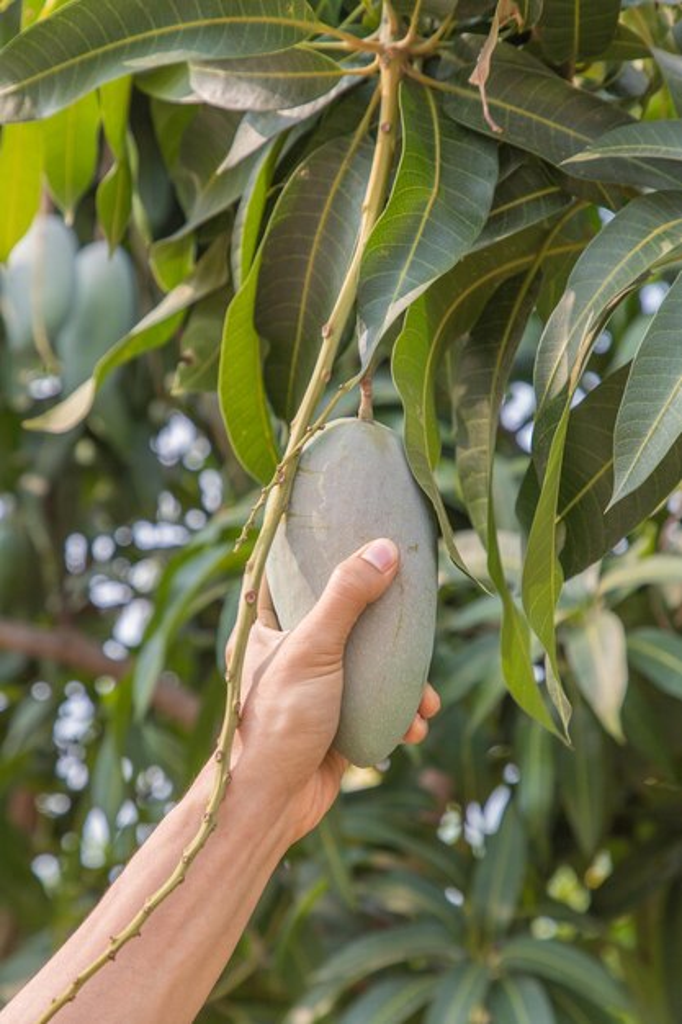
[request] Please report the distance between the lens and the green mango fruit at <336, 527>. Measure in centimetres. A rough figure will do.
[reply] ~111 cm
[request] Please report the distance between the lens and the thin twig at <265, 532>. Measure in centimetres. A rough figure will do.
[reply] ~110 cm
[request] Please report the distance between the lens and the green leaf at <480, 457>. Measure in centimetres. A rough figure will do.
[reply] ~123 cm
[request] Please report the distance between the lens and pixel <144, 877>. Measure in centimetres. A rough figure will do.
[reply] ~115 cm
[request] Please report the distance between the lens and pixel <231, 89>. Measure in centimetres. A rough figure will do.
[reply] ~124 cm
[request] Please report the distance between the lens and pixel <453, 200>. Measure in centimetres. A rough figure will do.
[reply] ~118 cm
